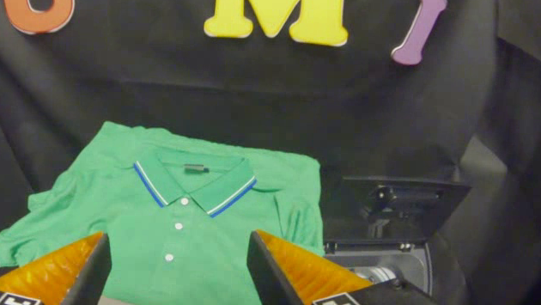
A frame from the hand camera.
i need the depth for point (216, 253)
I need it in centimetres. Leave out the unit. 28.1
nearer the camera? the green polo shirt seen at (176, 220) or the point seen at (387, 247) green polo shirt
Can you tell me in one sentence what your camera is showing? A green polo shirt with a striped collar lies in front of black fabric, with colourful letter shapes above it, a dark machine-like object to the right and two orange-and-black gripper fingers in the foreground.
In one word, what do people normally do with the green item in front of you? Wear
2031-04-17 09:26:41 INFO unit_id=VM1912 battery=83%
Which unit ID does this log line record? VM1912
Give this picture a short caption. Green polo shirt before a gripper
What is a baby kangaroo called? A joey
